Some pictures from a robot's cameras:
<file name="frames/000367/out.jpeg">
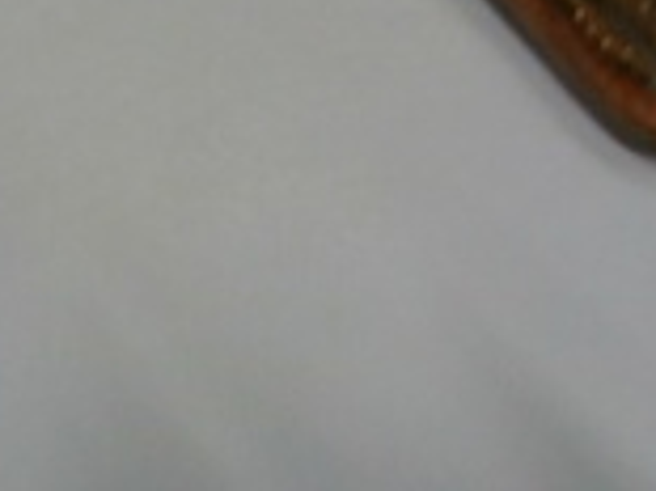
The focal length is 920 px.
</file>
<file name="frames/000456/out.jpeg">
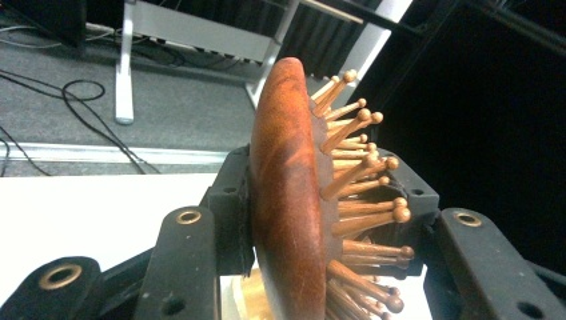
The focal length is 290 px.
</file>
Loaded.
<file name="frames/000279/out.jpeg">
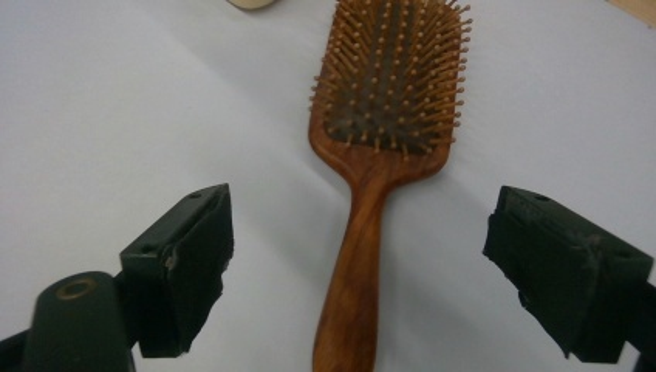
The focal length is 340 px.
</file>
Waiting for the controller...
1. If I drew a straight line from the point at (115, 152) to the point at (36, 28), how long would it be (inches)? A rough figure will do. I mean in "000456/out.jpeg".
31 in
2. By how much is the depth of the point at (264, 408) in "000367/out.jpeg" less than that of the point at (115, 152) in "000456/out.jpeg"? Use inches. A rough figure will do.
36 in
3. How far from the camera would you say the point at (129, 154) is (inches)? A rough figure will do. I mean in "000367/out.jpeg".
10 in
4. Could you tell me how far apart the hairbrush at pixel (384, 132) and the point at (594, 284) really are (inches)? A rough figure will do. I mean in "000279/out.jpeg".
5 in
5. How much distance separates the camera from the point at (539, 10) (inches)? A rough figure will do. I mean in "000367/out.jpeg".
11 in
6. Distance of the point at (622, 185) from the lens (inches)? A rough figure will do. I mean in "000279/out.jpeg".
8 in
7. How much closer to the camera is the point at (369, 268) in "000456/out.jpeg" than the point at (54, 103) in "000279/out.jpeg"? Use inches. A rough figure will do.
5 in
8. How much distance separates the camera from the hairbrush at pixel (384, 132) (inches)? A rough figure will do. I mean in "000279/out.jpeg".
7 in
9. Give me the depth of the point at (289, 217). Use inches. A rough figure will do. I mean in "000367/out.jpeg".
10 in
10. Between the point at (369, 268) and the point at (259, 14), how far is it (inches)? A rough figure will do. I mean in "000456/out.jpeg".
68 in
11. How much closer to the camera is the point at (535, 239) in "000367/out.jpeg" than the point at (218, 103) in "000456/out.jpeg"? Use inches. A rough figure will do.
54 in
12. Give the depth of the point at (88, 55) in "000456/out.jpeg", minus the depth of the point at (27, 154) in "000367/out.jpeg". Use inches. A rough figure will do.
48 in
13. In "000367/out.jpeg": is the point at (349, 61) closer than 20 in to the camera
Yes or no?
Yes
